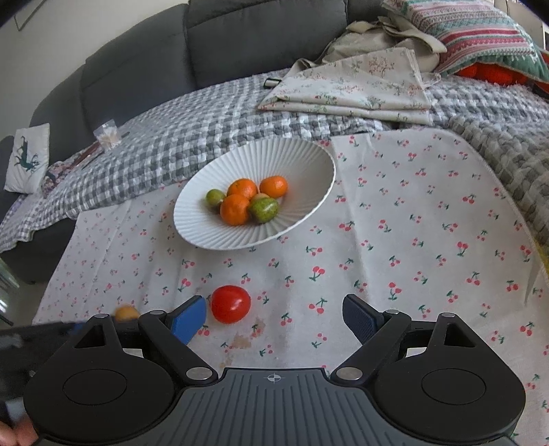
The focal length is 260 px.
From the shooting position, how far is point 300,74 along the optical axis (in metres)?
0.511

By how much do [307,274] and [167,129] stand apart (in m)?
0.449

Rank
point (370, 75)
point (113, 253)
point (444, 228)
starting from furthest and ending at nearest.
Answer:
point (370, 75) > point (113, 253) > point (444, 228)

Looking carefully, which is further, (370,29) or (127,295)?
(370,29)

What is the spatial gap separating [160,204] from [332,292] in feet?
1.083

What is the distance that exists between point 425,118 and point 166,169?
0.462m

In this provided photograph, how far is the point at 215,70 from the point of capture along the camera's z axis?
73.4cm

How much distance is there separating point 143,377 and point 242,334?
184 millimetres

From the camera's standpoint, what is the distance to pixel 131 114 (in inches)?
32.74

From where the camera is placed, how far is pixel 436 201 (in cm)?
25.0

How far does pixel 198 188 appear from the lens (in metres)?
0.357

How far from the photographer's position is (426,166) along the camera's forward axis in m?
0.285

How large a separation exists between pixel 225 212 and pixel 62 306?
0.350m

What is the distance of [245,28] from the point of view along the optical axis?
63.5 centimetres

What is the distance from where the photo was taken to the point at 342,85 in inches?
17.06

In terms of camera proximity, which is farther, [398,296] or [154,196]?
[154,196]

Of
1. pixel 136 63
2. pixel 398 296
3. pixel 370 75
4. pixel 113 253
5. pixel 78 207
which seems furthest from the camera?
pixel 136 63

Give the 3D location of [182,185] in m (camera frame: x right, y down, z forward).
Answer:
(-0.166, -0.093, 0.432)

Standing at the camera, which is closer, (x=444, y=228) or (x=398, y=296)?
(x=398, y=296)

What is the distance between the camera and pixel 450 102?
33.3 centimetres

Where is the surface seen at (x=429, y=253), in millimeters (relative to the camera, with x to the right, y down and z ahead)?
(153, 16, 220)

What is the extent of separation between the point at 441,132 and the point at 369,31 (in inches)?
17.89

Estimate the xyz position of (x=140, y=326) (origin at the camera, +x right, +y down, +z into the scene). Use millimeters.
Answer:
(-48, 32, 79)
